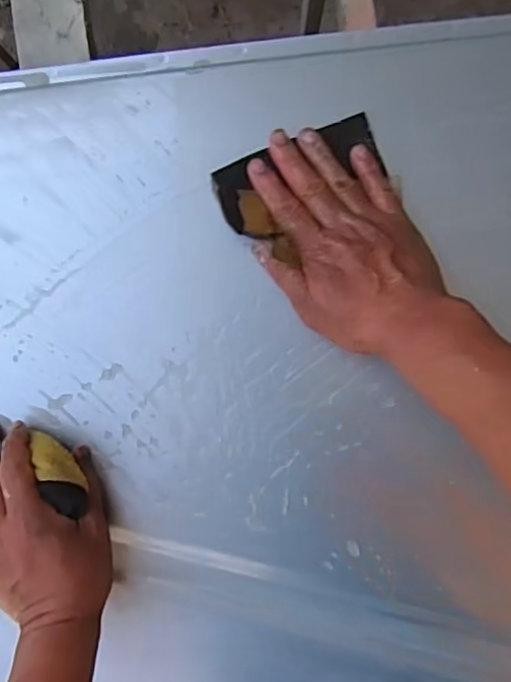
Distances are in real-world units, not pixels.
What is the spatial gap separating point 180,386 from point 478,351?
0.767 ft

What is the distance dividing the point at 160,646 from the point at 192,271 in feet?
1.066

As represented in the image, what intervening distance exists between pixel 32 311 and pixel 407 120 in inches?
14.09

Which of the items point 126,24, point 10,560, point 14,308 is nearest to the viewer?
point 10,560

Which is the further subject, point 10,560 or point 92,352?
point 92,352

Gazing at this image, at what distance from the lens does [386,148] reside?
523 mm

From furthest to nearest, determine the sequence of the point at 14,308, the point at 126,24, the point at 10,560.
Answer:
the point at 126,24 → the point at 14,308 → the point at 10,560

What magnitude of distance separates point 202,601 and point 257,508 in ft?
0.327

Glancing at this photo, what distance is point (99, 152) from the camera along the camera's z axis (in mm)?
511

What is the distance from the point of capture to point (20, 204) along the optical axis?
1.666 ft

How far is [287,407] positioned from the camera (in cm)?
53.0

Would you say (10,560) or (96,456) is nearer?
(10,560)

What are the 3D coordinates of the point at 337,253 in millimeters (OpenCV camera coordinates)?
(61, -69, 481)

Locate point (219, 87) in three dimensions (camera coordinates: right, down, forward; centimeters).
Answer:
(-3.2, -21.8, 51.4)

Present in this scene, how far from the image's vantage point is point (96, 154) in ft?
1.675

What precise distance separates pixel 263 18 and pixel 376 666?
1105mm

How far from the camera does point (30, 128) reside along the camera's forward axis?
50.9 cm

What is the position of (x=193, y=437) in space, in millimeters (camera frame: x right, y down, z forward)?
(-55, 82, 531)

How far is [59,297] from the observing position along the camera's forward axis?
1.683 feet

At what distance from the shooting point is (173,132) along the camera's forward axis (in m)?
0.512

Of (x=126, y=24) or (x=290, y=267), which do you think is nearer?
(x=290, y=267)

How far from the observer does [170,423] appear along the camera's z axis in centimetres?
52.7

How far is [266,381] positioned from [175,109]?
9.70 inches
